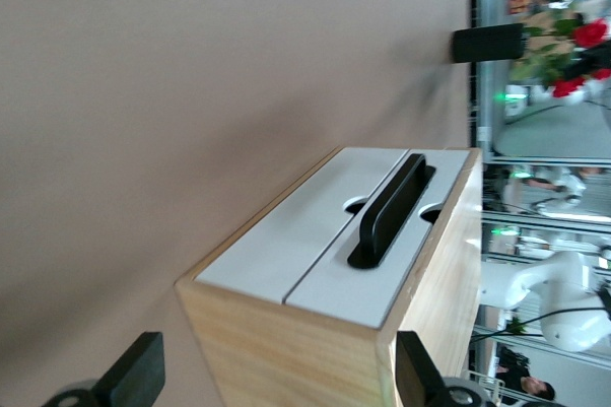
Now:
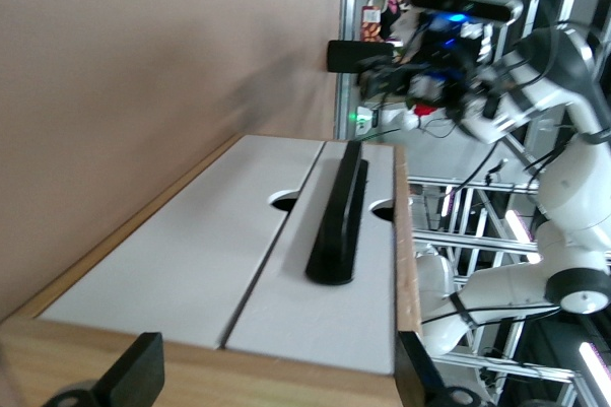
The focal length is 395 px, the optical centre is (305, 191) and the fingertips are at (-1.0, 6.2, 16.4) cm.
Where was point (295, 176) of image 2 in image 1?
[371, 183]
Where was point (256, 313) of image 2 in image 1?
[308, 284]
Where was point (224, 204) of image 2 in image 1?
[311, 208]
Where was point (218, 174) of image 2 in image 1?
[314, 183]
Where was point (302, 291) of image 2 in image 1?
[342, 272]
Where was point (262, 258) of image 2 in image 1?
[324, 249]
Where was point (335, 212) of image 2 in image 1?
[369, 216]
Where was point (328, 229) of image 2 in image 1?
[362, 229]
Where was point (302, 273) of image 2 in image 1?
[346, 260]
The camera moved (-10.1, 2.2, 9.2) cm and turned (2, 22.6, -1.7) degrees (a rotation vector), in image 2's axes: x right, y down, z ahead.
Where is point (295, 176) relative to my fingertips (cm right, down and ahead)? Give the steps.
Match in image 1: (371, 183)
Lens distortion: small
Corrected for the turn = (371, 183) rotated by (-2, -22.6, 1.7) degrees = (213, 197)
Parallax in x = 213 - 295 = -82 px
Pixels from centre = 213 - 305 = -92 px
Depth = (focal length * move right - pixels from centre * move ahead) / parallax = (395 * (-10.1) - (-92) * 9.2) / (-82) = (-3989.5 - (-846.4)) / (-82) = -3143.1 / (-82) = 38.3 cm
Right of the camera = (x - centre x) * depth / focal length = (295 - 305) * 38.3 / 395 = -1.0 cm
Down from the camera = (y - centre y) * depth / focal length = (176 - 191) * 38.3 / 395 = -1.5 cm
Offset = (right, down, depth) - fingertips = (-1.0, -1.5, 38.3) - (-1.0, 6.2, 16.4) = (0.0, -7.7, 21.9) cm
Would closing now pinch that exact spot? no
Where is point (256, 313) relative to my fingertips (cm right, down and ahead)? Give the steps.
Match in image 1: (308, 284)
Lens distortion: small
Corrected for the turn = (308, 284) rotated by (-2, -22.6, 1.7) degrees = (140, 305)
Parallax in x = 140 - 256 = -116 px
Pixels from centre = 140 - 305 = -165 px
Depth = (focal length * move right - pixels from centre * move ahead) / parallax = (395 * (-10.1) - (-165) * 9.2) / (-116) = (-3989.5 - (-1518)) / (-116) = -2471.5 / (-116) = 21.3 cm
Right of the camera = (x - centre x) * depth / focal length = (256 - 305) * 21.3 / 395 = -2.6 cm
Down from the camera = (y - centre y) * depth / focal length = (313 - 191) * 21.3 / 395 = 6.6 cm
Offset = (right, down, depth) - fingertips = (-2.6, 6.6, 21.3) - (-1.0, 6.2, 16.4) = (-1.6, 0.4, 4.9) cm
Would closing now pinch that exact spot? no
